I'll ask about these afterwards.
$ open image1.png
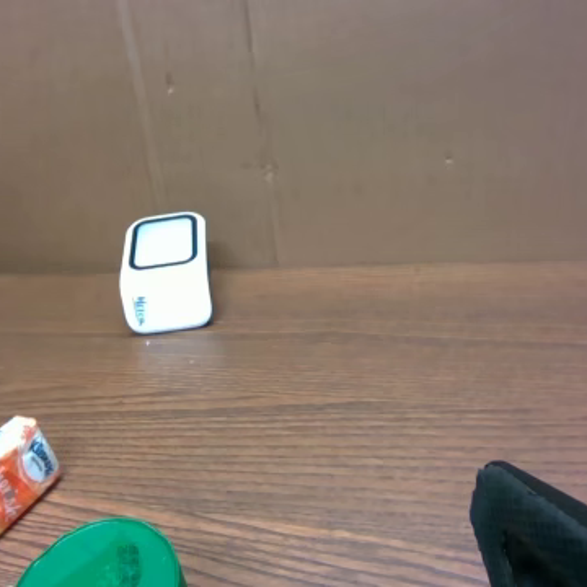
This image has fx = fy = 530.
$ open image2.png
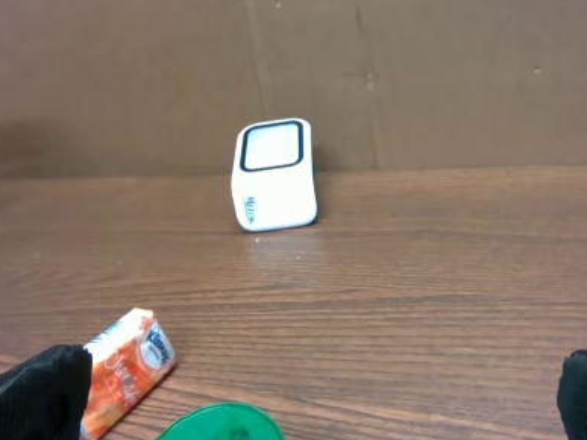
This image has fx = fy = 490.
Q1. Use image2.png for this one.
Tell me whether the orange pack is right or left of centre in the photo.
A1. left

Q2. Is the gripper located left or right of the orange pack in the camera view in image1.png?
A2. right

